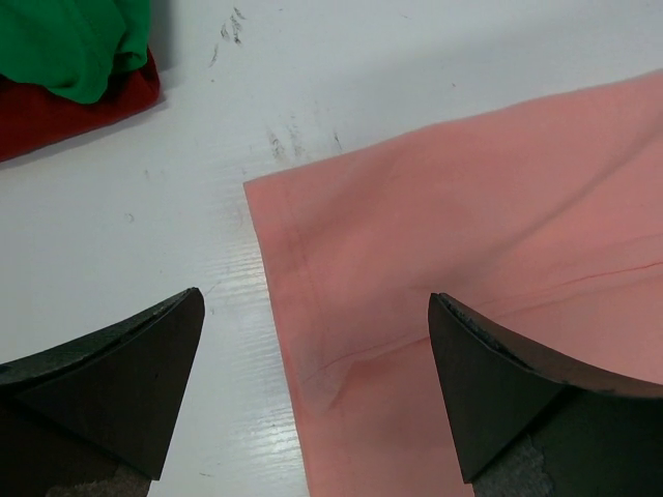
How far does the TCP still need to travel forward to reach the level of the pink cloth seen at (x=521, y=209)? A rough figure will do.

0.09 meters

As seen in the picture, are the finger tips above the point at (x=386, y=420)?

yes

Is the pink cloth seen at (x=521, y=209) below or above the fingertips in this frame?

above

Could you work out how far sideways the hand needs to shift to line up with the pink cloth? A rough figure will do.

0.12 meters to the right

